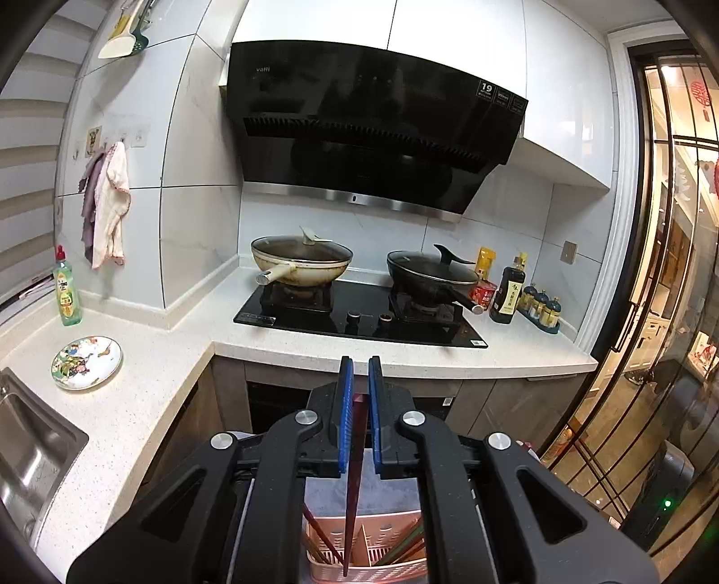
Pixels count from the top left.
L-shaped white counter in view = true
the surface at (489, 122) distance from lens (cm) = 64.8
